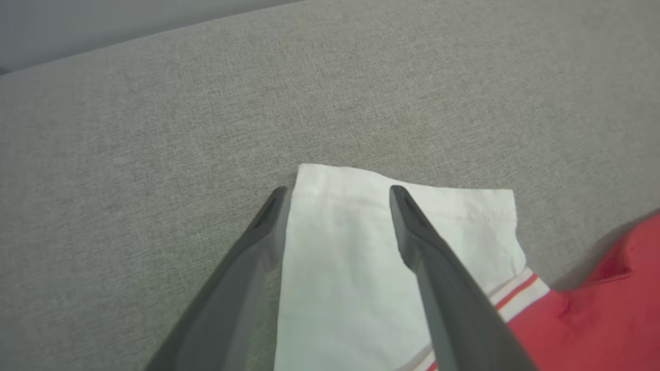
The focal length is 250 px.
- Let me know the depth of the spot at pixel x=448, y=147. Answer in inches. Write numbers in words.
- six inches
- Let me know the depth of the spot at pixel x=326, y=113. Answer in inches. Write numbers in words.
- six inches
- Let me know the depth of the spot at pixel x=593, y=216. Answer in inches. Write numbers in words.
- six inches
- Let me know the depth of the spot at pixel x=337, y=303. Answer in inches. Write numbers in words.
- five inches
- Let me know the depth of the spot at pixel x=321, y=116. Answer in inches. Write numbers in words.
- six inches
